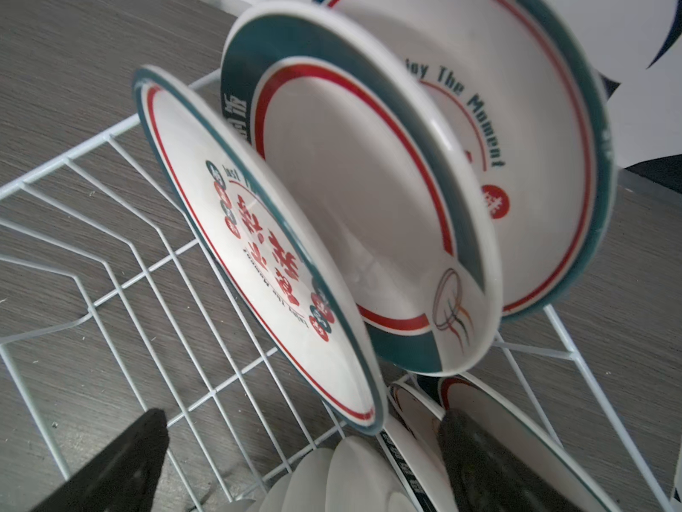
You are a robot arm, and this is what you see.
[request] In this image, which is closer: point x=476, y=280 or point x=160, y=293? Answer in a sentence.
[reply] Depth-wise, of point x=476, y=280 and point x=160, y=293, the nearer is point x=476, y=280.
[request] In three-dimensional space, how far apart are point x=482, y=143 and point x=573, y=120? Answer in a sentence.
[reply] distance from point x=482, y=143 to point x=573, y=120 is roughly 0.036 m
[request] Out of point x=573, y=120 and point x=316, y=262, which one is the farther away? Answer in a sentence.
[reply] Comparing point x=316, y=262 and point x=573, y=120, the more distant object is point x=573, y=120.
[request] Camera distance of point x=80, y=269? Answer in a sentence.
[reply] Point x=80, y=269 sits 0.238 m from the camera.
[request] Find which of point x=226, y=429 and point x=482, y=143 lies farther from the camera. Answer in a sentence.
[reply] Between point x=482, y=143 and point x=226, y=429, the one that lies farther from the camera is point x=226, y=429.
